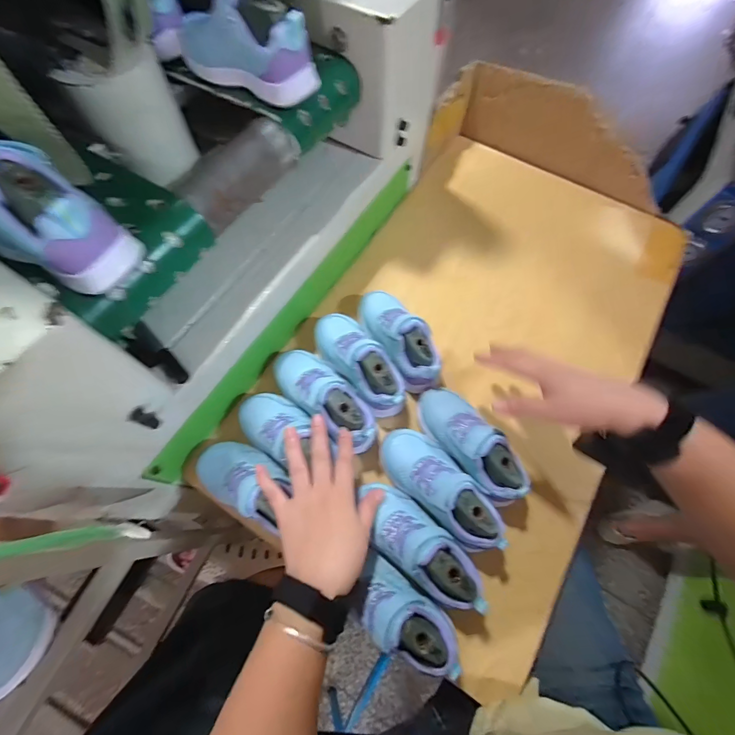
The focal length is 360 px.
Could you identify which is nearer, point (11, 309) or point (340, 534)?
point (11, 309)

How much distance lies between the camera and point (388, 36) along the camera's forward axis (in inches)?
15.82

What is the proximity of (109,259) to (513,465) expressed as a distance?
17.61 inches

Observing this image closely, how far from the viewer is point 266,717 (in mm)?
274

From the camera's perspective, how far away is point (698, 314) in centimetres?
110.6

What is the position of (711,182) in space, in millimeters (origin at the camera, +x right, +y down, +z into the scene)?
(862, -463, 922)

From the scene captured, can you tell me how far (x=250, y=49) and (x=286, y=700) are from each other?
584 millimetres

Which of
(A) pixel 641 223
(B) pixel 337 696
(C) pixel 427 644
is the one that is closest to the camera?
(C) pixel 427 644

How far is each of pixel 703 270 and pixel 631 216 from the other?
0.58m

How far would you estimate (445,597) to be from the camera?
0.38 metres

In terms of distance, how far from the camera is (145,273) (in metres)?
0.33

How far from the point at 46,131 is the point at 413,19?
0.40 metres

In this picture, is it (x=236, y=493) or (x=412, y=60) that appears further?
(x=412, y=60)

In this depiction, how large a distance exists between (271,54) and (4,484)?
0.44 m

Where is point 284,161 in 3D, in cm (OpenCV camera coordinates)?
(-9.5, -23.4, 41.3)

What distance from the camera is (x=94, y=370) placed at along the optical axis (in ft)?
0.92

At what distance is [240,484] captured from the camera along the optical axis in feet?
1.35

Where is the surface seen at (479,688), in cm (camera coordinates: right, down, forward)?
(12.2, 35.1, 40.4)

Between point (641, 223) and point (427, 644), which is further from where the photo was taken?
point (641, 223)

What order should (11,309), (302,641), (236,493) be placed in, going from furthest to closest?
(236,493) > (302,641) > (11,309)

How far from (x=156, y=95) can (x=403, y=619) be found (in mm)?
587

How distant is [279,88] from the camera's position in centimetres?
38.3

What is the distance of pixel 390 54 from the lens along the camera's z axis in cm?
42.1
